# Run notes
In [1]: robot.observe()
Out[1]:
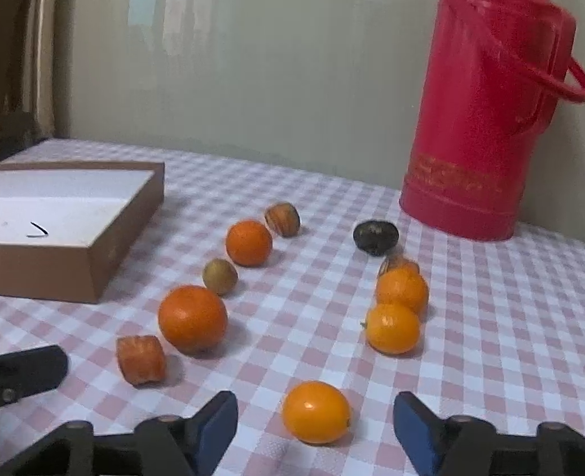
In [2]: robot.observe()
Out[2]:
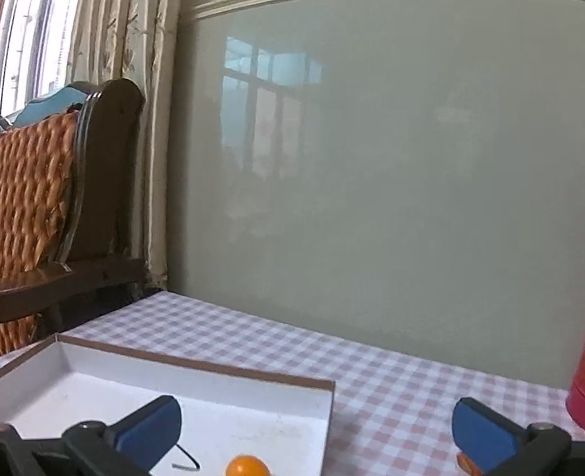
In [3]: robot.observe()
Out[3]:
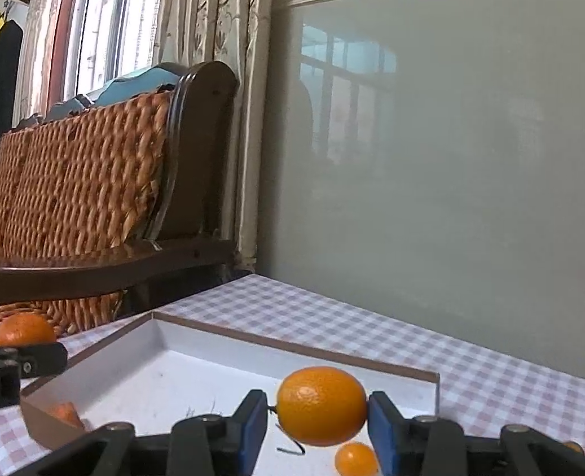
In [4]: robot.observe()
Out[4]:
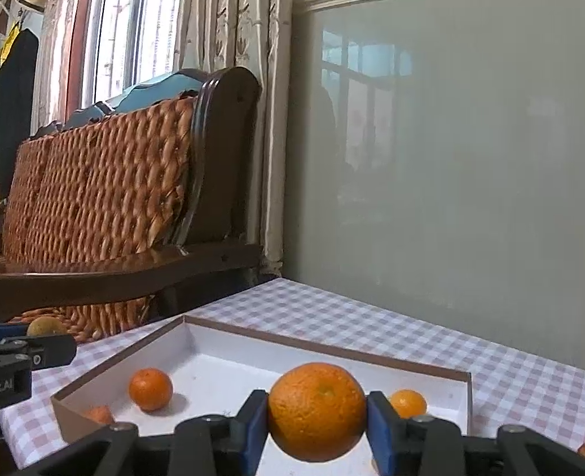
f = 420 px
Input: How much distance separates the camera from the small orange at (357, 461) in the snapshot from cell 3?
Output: Somewhere near 272 millimetres.
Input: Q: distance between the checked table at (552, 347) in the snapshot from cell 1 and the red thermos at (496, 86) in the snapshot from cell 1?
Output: Approximately 266 millimetres.
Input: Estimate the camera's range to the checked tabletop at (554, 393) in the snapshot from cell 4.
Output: Roughly 393 millimetres.
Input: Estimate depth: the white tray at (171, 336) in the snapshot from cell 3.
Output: That's 460 millimetres.
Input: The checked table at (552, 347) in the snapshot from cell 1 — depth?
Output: Around 275 millimetres.
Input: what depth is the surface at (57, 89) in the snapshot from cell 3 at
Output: 1695 millimetres, roughly.
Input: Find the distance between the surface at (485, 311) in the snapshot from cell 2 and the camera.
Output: 518 millimetres or so.
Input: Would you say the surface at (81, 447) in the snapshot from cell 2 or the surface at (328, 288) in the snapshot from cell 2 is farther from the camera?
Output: That would be the surface at (328, 288) in the snapshot from cell 2.
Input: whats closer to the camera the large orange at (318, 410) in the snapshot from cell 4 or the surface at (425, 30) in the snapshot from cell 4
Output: That would be the large orange at (318, 410) in the snapshot from cell 4.
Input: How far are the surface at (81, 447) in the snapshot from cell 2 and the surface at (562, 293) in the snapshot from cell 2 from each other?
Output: It comes to 553 millimetres.
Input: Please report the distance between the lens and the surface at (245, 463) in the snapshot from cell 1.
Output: Somewhere near 176 millimetres.
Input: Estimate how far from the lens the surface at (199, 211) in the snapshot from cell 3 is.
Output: Somewhere near 759 millimetres.
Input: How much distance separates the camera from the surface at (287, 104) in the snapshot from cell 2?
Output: That's 647 millimetres.
